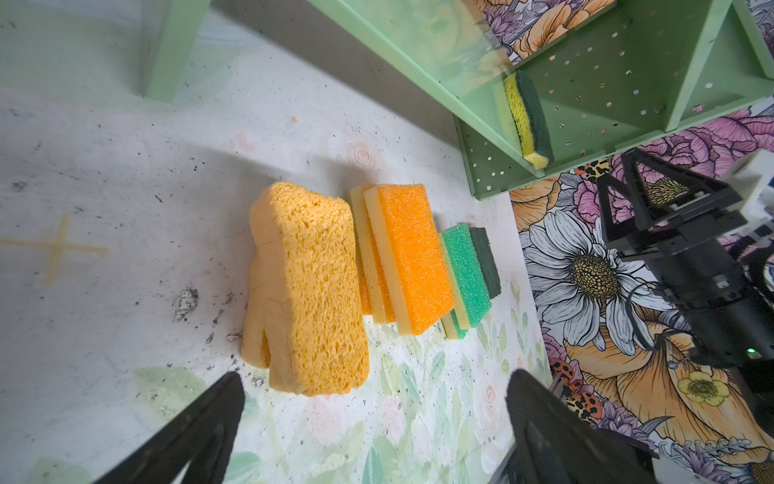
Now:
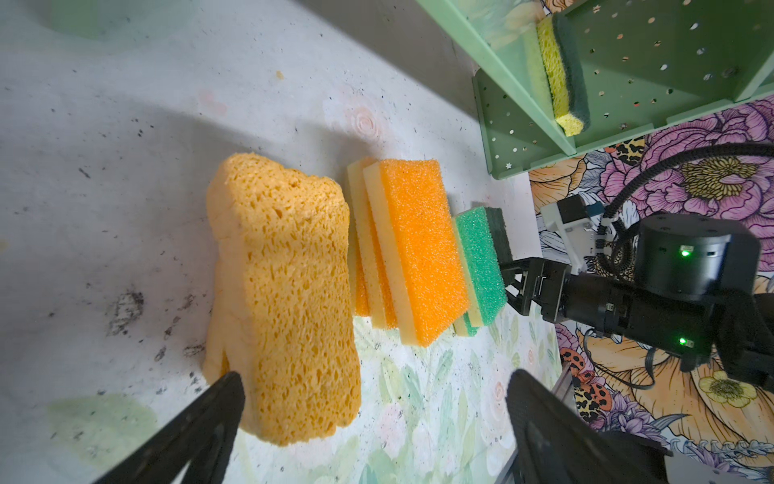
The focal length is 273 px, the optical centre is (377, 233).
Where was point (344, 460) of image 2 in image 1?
[353, 442]
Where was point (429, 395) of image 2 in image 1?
[425, 392]
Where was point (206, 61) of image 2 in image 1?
[241, 112]
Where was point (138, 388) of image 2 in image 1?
[194, 364]
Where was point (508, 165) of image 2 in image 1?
[488, 187]
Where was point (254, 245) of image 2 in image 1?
[291, 247]
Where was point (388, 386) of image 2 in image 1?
[388, 380]
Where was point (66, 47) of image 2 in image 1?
[147, 108]
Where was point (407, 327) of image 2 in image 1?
[403, 319]
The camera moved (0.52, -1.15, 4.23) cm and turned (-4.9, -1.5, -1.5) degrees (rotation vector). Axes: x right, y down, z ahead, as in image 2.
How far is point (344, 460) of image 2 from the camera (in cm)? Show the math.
Match in image 1: (353, 442)
Lens distortion: small, but non-square pixels can throw off triangulation
Depth by eye ≈ 19.3 cm
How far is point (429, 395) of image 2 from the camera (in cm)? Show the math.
Match in image 1: (425, 392)
Lens distortion: small, but non-square pixels can throw off triangulation
Depth by eye ≈ 26.9 cm
